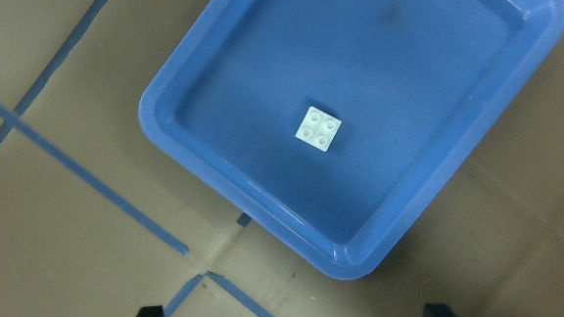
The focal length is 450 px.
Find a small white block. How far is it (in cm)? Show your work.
Position in the image: (318, 128)
Edges: (302, 120), (333, 137)
Span in pixels = √((333 − 302)² + (137 − 120)²) = 35 px
Physical span ≈ 3.2 cm
Depth = focal length × physical span ÷ span in pixels = 450 × 3.2 ÷ 35 = 41.1 cm
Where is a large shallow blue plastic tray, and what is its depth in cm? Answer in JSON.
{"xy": [402, 23], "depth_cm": 42.9}
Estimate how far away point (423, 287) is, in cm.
44.6
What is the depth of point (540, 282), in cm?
44.3
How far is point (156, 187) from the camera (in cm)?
44.5
